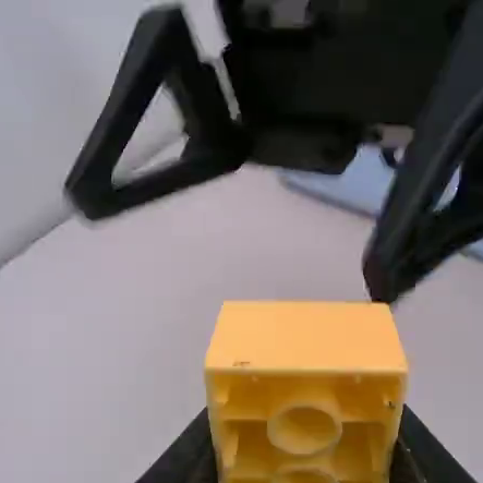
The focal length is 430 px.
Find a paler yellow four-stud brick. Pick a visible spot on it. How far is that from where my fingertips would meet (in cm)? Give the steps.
Where the fingertips would meet: at (304, 420), depth ≈ 9.5 cm
Paler yellow four-stud brick: at (306, 376), depth ≈ 6.7 cm
Forward = object depth − fingertip depth = 6.7 − 9.5 = -2.8 cm
Right of the fingertips ≈ 0.0 cm
Down from the fingertips ≈ -1.7 cm
Distance = √(forward² + right² + down²) = √((-2.8)² + 0.0² + (-1.7)²) = 3.3 cm
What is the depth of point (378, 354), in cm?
6.9
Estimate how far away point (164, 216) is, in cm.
49.0
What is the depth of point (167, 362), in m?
0.367
